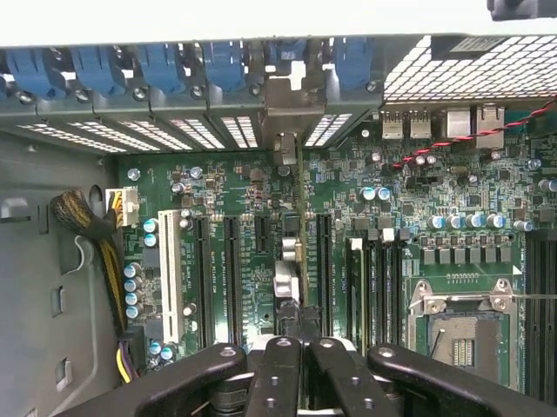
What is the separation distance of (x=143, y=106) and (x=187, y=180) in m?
0.112

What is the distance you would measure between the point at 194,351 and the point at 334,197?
14.2 centimetres

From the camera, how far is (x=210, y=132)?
0.542 ft

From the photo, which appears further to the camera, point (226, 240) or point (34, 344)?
point (226, 240)

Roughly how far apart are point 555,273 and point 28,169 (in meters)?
0.320

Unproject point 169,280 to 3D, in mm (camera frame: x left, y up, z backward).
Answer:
(70, -44, -221)

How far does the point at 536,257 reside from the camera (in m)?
0.232

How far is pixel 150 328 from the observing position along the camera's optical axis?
23.0cm

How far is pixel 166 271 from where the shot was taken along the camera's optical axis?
22.0 centimetres

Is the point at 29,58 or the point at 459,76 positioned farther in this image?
the point at 459,76

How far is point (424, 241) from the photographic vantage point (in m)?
0.232

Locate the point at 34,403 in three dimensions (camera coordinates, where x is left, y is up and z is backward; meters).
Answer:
(0.111, -0.087, -0.155)

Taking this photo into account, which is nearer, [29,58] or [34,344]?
[29,58]

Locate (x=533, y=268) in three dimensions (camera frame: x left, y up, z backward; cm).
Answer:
(-17.5, -3.8, -23.1)

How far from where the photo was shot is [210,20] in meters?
0.079

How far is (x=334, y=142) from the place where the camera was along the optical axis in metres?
0.212

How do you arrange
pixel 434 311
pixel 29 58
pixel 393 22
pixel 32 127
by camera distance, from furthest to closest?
pixel 434 311
pixel 32 127
pixel 29 58
pixel 393 22

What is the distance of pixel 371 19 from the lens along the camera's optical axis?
0.079 meters

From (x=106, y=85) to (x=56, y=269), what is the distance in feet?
0.362

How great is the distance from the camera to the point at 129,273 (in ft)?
0.734

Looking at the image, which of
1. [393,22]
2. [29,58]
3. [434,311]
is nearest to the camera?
[393,22]

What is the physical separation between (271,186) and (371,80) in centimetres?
12.1

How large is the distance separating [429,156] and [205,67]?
165 millimetres
